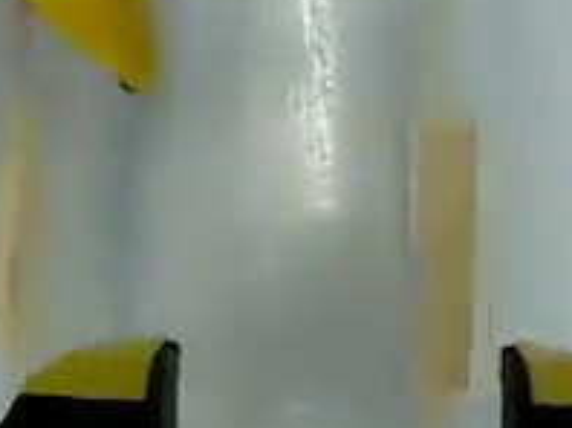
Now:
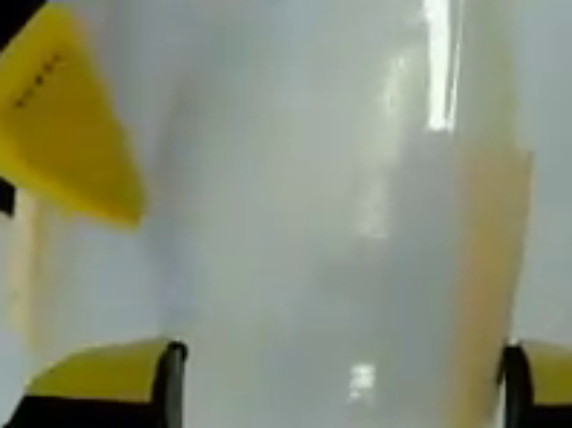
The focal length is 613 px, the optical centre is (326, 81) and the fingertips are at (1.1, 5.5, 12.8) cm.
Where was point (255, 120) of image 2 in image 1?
[219, 125]
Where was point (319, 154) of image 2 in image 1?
[281, 156]
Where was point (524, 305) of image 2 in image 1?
[480, 293]
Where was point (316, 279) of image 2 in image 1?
[285, 279]
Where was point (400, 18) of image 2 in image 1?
[349, 23]
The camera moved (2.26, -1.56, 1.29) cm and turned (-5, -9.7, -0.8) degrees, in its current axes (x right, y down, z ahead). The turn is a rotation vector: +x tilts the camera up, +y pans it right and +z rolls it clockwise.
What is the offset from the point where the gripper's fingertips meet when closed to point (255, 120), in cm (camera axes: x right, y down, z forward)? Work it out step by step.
Match in image 1: (219, 125)
Lens distortion: small
With the camera's turn undone = (219, 125) rotated by (5, 9.7, 0.8) degrees = (324, 70)
Disparity in x = 324 - 255 = 69 px
Pixels from centre = 324 - 326 = -2 px
Depth = (focal length × move right - pixels from centre × move ahead) / disparity = (613 × 2.26 - (-2) × 1.29) / 69 = (1385.38 - (-2.58)) / 69 = 1387.96 / 69 = 20.1 cm
Right of the camera = (x - centre x) × depth / focal length = (255 - 326) × 20.1 / 613 = -2.3 cm
Down from the camera = (y - centre y) × depth / focal length = (120 - 81) × 20.1 / 613 = 1.3 cm
From the fingertips = (right, down, depth) - fingertips = (-2.3, 1.3, 20.1) - (1.1, 5.5, 12.8) = (-3.4, -4.2, 7.3) cm
Between the fingers? no
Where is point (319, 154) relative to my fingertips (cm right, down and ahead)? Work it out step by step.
Match in image 1: (281, 156)
Lens distortion: small
With the camera's turn undone = (281, 156) rotated by (5, 9.7, 0.8) degrees = (384, 102)
Disparity in x = 384 - 319 = 65 px
Pixels from centre = 384 - 326 = 58 px
Depth = (focal length × move right - pixels from centre × move ahead) / disparity = (613 × 2.26 - 58 × 1.29) / 65 = (1385.38 - 74.82) / 65 = 1310.56 / 65 = 20.2 cm
Right of the camera = (x - centre x) × depth / focal length = (319 - 326) × 20.2 / 613 = -0.2 cm
Down from the camera = (y - centre y) × depth / focal length = (154 - 81) × 20.2 / 613 = 2.4 cm
From the fingertips = (right, down, depth) - fingertips = (-0.2, 2.4, 20.2) - (1.1, 5.5, 12.8) = (-1.3, -3.1, 7.4) cm
Between the fingers? no
